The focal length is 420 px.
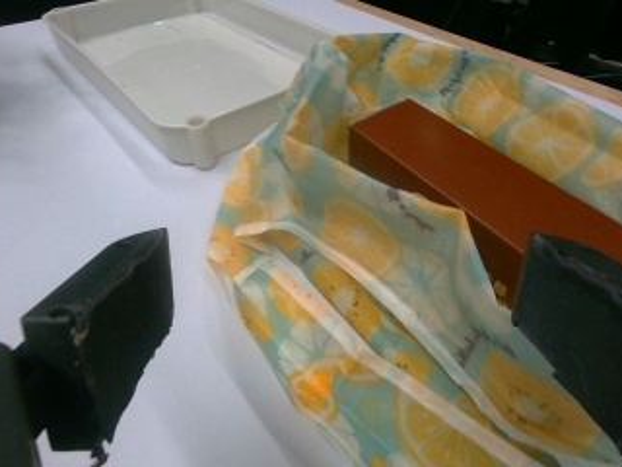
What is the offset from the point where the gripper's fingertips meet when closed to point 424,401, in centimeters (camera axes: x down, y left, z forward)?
(6.3, -4.1, 6.3)

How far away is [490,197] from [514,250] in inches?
1.29

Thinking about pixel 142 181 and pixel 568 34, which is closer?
pixel 142 181

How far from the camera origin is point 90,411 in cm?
6.5

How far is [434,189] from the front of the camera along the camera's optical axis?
0.217m

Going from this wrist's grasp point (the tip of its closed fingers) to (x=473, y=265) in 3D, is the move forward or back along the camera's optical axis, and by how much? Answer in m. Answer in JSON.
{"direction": "forward", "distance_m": 0.039}

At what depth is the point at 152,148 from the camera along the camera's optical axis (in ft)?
1.100

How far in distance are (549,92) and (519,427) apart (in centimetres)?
18.6

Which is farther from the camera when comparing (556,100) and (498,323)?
(556,100)

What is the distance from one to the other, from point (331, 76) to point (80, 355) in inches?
8.61

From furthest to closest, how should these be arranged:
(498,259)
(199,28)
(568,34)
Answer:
(568,34), (199,28), (498,259)

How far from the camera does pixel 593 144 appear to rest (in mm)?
224

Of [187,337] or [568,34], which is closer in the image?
[187,337]

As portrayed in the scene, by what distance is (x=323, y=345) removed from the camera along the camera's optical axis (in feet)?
0.655

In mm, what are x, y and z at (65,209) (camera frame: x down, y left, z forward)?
(-17, 170, 286)

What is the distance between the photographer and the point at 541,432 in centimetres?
15.9

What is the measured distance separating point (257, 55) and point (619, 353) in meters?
0.460

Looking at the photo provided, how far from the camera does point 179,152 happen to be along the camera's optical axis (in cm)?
30.8

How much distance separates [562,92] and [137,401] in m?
0.278

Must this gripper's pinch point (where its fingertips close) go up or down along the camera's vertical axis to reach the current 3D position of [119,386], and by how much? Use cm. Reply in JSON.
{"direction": "down", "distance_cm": 2.0}

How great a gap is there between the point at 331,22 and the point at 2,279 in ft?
1.524

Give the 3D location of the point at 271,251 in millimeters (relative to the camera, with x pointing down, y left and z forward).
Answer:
(10, 23, 237)

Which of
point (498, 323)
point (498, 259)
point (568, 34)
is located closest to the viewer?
point (498, 323)

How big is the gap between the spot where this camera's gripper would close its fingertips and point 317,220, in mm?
124

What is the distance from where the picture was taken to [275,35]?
1.544 ft

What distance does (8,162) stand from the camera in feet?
1.064

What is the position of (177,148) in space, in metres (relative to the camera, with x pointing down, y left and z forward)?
(-0.062, 0.097, 0.306)
